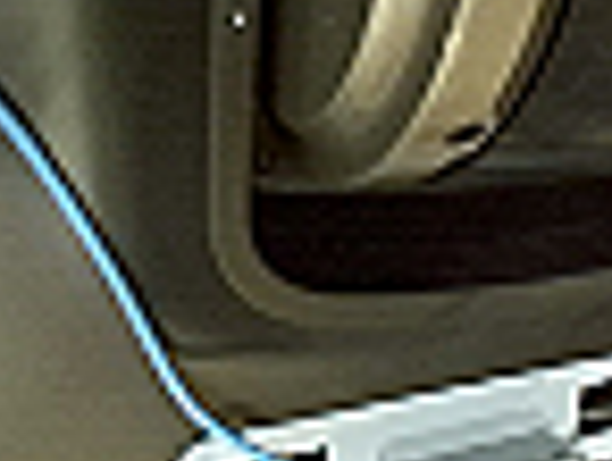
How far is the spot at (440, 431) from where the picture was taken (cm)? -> About 27.2cm.
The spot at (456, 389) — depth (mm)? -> About 272mm.
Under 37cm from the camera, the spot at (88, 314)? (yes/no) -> Yes.
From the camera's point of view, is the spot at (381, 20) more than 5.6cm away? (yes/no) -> Yes.
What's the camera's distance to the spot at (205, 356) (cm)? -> About 22.4cm.
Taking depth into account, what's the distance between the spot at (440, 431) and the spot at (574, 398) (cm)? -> About 6.6cm.
